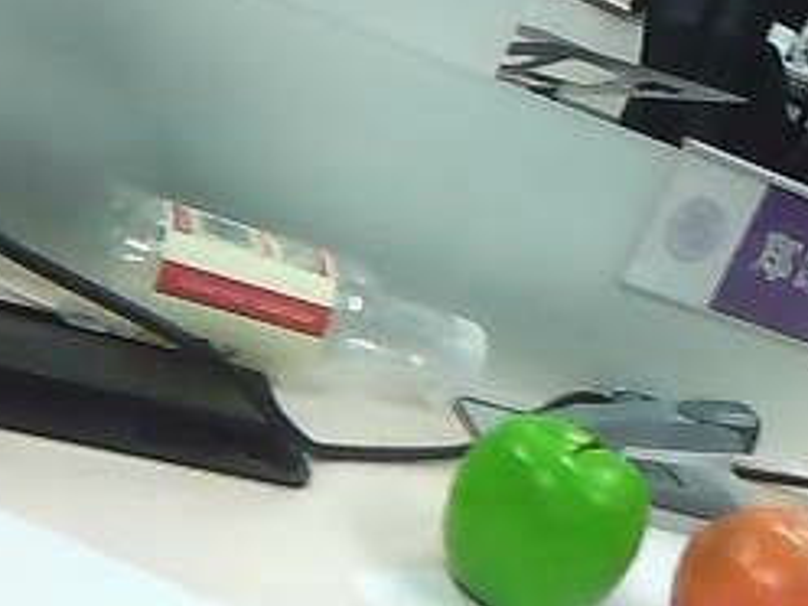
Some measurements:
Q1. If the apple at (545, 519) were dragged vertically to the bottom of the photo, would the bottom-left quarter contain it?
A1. No.

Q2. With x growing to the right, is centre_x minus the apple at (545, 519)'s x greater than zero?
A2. No.

